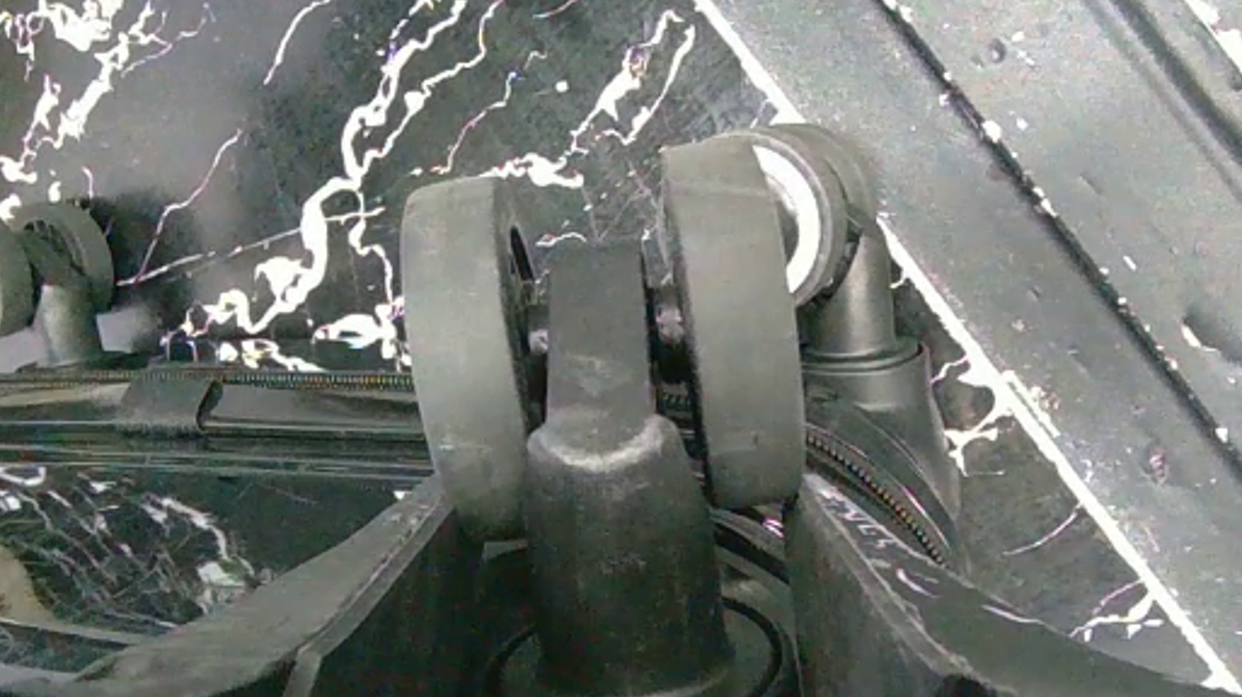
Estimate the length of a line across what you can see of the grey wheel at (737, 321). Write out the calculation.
True size ≈ 1.4 cm
Edge pixels: (687, 330), (792, 312)
Size in pixels = sqrt((792 - 687)^2 + (330 - 312)^2) = 107 px
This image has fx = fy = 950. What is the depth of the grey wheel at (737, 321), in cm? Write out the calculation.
Distance from the camera = focal length * true size / size in pixels = 950 * 1.4 / 107 = 12.4 cm
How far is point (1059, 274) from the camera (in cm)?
28.8
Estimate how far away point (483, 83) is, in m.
0.334
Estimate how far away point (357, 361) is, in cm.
38.5
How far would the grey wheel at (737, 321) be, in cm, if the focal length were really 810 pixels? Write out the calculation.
Distance from the camera = focal length * true size / size in pixels = 810 * 1.4 / 107 = 10.6 cm
